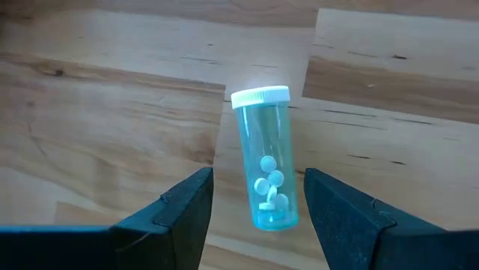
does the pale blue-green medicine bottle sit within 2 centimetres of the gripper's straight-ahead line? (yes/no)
No.

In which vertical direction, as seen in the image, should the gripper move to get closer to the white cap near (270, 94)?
Up.

